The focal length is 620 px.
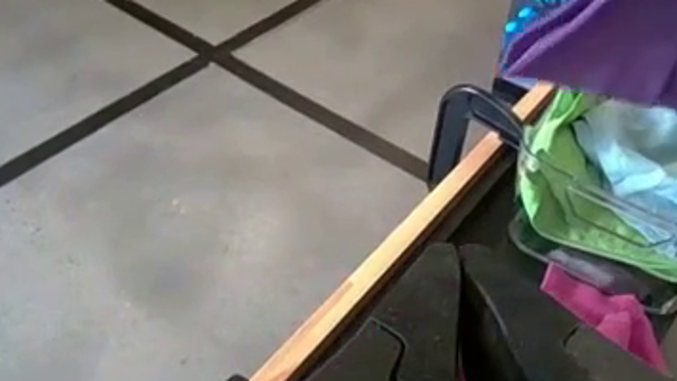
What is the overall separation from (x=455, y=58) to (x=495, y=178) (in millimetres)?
1737

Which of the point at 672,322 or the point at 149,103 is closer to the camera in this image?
the point at 672,322

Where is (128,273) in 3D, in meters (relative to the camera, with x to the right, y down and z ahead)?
(-0.498, 0.197, 1.547)

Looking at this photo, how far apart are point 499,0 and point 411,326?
8.594 ft

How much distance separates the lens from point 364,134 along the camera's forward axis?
1.904 m

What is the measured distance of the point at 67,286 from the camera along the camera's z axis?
1.520m

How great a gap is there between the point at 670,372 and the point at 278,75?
181.6 centimetres

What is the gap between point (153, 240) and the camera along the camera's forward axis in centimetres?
161.1

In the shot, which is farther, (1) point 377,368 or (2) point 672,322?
(2) point 672,322

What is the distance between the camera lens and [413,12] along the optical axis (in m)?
2.406

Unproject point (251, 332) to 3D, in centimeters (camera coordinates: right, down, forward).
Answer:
(-19.0, 31.8, 142.9)

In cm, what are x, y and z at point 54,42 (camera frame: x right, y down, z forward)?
(-96.8, -50.9, 220.5)

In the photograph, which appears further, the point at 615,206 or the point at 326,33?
the point at 326,33

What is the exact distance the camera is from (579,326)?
0.237 ft

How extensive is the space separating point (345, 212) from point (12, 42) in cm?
137.1

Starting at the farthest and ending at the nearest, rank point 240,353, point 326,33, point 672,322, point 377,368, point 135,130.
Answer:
point 326,33 > point 135,130 > point 240,353 > point 672,322 > point 377,368

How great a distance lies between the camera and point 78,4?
7.827 feet

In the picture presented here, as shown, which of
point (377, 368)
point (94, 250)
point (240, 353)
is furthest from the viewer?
point (94, 250)

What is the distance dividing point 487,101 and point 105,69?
1.823 meters

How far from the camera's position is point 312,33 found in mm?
2283

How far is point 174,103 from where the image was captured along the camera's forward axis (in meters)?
1.994

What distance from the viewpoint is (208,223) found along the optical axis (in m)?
1.649

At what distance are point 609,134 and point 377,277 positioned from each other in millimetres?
219
